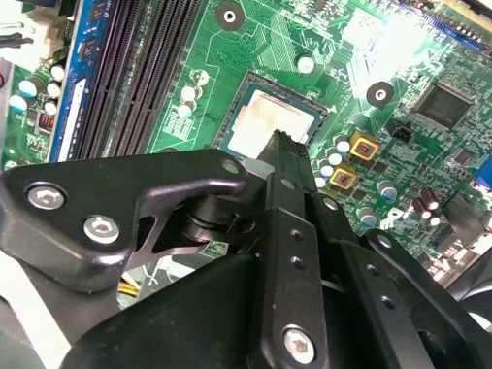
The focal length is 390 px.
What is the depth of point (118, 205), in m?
0.081
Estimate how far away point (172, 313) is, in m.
0.067
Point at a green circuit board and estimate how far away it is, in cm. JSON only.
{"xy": [363, 40], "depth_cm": 16.4}
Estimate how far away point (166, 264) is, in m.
0.210
